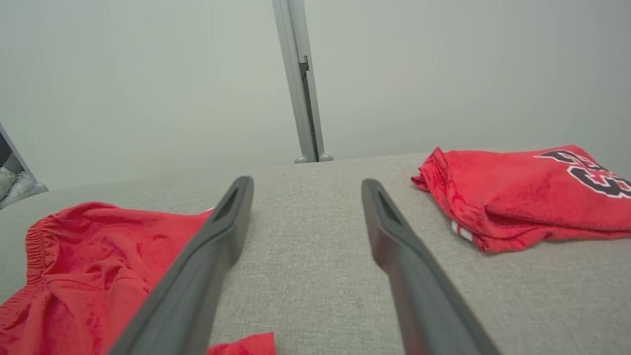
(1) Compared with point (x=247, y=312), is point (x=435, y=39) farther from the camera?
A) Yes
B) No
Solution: A) Yes
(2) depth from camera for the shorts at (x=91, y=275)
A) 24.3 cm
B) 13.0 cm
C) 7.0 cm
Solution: A) 24.3 cm
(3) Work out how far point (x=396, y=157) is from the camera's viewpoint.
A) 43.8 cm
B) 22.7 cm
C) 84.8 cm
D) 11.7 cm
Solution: A) 43.8 cm
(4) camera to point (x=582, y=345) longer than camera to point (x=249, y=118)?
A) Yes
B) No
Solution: B) No
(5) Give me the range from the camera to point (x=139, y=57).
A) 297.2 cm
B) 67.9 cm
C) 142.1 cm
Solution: B) 67.9 cm
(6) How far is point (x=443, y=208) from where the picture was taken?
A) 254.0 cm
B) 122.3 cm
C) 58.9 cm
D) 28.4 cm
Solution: D) 28.4 cm
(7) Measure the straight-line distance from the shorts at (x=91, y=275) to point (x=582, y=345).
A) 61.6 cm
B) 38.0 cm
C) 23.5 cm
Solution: B) 38.0 cm
